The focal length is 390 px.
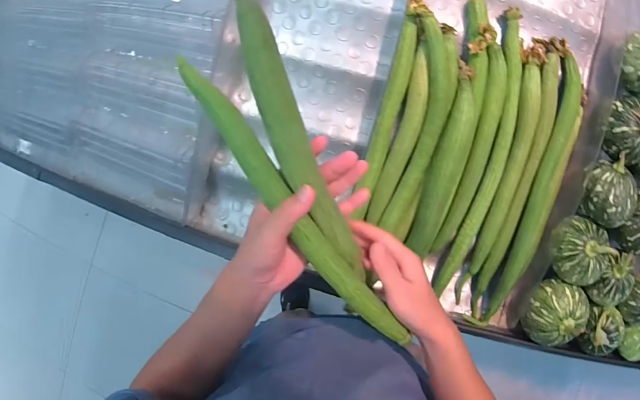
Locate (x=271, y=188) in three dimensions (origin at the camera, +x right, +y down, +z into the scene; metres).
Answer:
(-0.045, -0.011, 0.365)

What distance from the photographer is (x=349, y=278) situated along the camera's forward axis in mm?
389

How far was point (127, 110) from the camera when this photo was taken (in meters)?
0.644

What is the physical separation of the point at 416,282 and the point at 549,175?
29.7 cm

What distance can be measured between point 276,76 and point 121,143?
478 millimetres

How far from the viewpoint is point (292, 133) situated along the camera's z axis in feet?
1.103

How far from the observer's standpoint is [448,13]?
20.29 inches

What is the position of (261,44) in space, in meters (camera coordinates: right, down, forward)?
(-0.050, -0.136, 0.318)

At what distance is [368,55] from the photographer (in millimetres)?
567

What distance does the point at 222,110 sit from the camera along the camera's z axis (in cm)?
36.9

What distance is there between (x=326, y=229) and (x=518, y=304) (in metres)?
0.451

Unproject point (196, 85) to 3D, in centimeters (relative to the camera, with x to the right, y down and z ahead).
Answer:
(-12.6, -11.8, 37.5)

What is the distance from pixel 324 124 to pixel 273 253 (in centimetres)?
30.5

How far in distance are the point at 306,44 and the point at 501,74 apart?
30.3 centimetres

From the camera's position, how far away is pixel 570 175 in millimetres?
542

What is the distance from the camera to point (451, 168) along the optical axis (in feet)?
1.744

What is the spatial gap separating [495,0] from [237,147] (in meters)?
0.461

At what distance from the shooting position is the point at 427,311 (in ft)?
1.335
